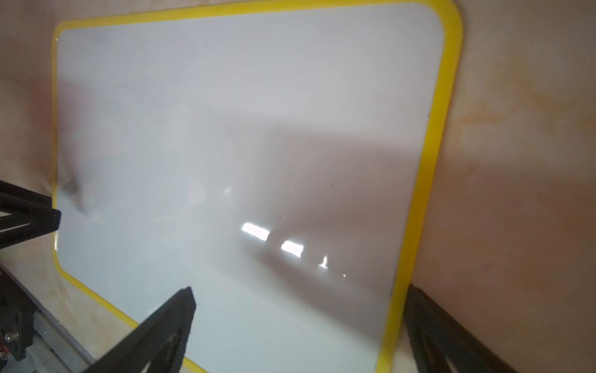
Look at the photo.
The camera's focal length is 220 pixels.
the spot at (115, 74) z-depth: 16 cm.
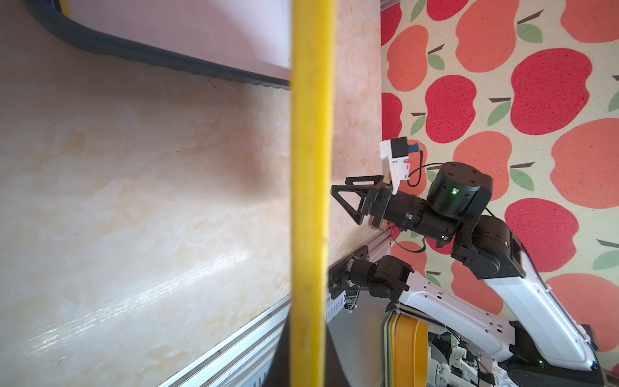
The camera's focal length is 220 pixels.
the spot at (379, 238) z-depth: 74 cm.
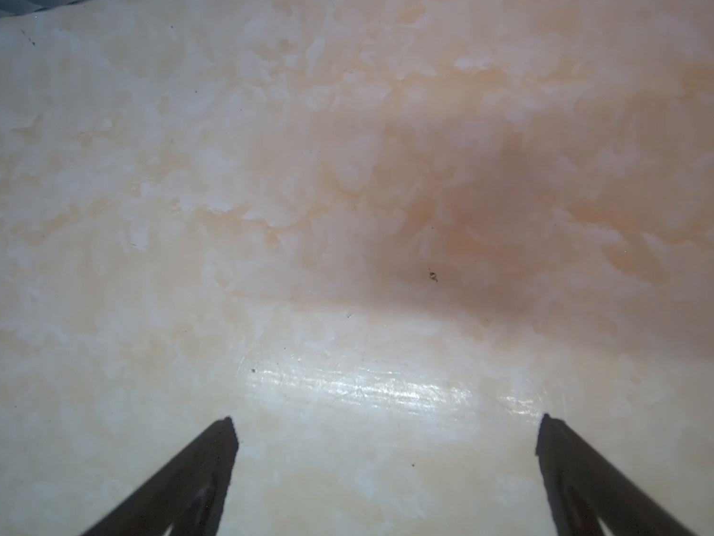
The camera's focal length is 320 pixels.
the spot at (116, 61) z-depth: 20 cm.
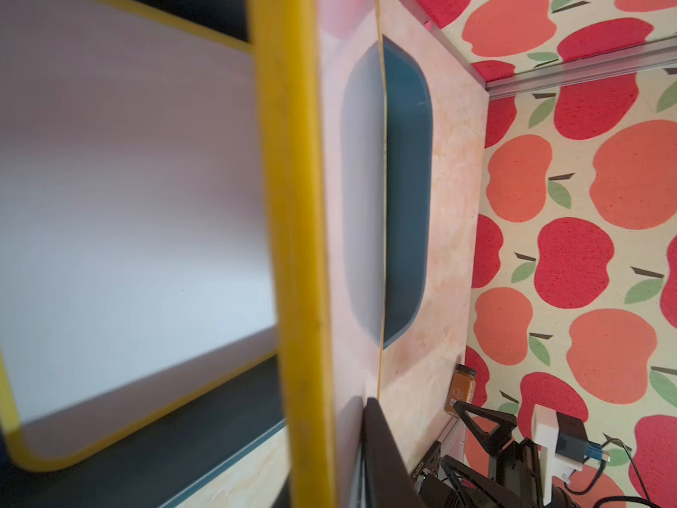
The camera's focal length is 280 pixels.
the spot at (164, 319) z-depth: 17 cm.
